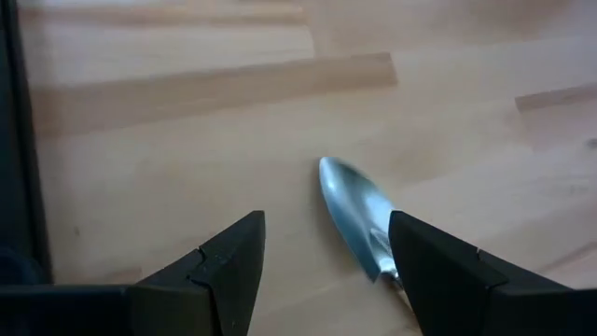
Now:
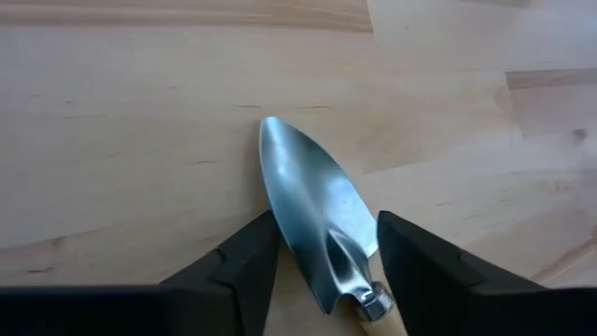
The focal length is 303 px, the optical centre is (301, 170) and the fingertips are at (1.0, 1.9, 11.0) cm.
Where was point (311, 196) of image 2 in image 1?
[356, 208]
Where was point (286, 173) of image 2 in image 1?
[339, 191]
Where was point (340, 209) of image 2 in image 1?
[377, 215]
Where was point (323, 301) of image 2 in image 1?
[369, 274]
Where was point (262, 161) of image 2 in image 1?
[322, 187]
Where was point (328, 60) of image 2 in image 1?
[368, 109]
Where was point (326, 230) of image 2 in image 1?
[367, 229]
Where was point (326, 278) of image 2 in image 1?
[371, 260]
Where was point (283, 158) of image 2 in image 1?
[337, 182]
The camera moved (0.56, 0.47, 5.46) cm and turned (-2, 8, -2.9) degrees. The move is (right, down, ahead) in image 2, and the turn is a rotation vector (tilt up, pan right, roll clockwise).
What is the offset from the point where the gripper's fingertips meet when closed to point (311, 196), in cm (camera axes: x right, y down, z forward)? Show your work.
In image 1: (356, 208)
Lens distortion: small
Without the rotation = (356, 208) rotated by (2, -8, 2.9) degrees = (311, 198)
Shift in y = 198 - 196 = 2 px, too small to triangulate
Depth by eye ≈ 9.6 cm
Right of the camera = (x - centre x) * depth / focal length = (311 - 301) * 9.6 / 303 = 0.3 cm
Down from the camera = (y - centre y) * depth / focal length = (196 - 170) * 9.6 / 303 = 0.8 cm
Offset = (right, down, depth) - fingertips = (0.3, 0.8, 9.6) - (1.0, 1.9, 11.0) = (-0.7, -1.1, -1.4) cm
Would closing now pinch that exact spot? maybe
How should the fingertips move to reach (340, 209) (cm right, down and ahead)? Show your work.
In image 1: (377, 215)
Lens distortion: small
Without the rotation = (377, 215) rotated by (2, -8, 2.9) degrees = (331, 206)
Shift in x = 331 - 340 = -9 px, too small to triangulate
Depth by eye ≈ 10.0 cm
Right of the camera = (x - centre x) * depth / focal length = (340 - 301) * 10.0 / 303 = 1.3 cm
Down from the camera = (y - centre y) * depth / focal length = (209 - 170) * 10.0 / 303 = 1.3 cm
Offset = (right, down, depth) - fingertips = (1.3, 1.3, 10.0) - (1.0, 1.9, 11.0) = (0.3, -0.6, -1.0) cm
Would closing now pinch that exact spot? yes
